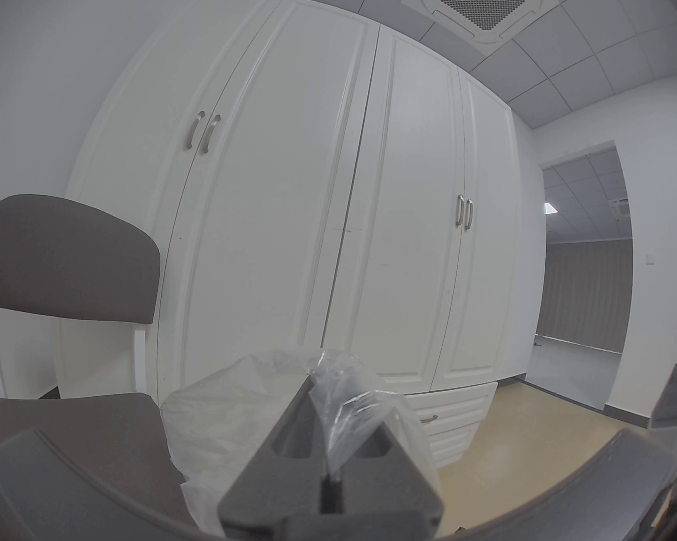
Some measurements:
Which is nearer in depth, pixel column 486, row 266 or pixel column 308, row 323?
Pixel column 308, row 323
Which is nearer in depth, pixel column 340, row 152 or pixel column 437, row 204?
Pixel column 340, row 152
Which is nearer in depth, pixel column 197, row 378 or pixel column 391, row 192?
Pixel column 197, row 378
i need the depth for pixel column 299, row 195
Around 0.492 m
